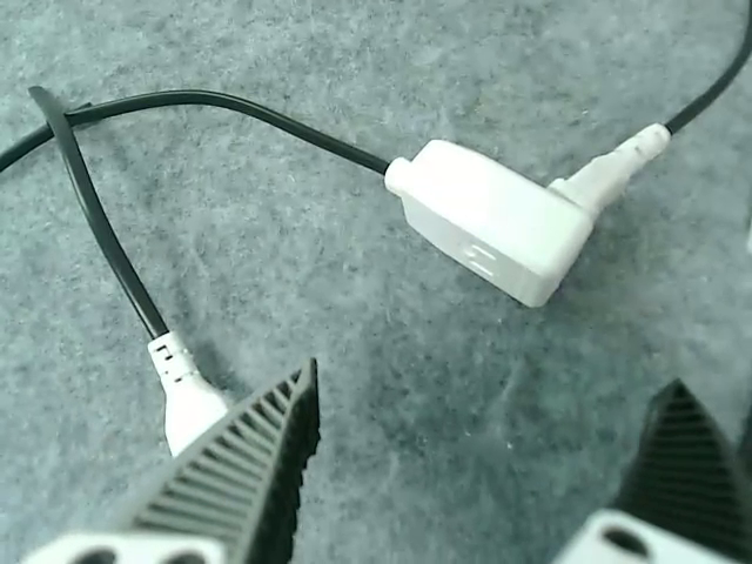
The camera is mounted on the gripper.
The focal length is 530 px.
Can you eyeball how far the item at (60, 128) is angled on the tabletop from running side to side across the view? 56°
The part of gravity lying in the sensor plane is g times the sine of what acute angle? 19°
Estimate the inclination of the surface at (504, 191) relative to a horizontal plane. 3°
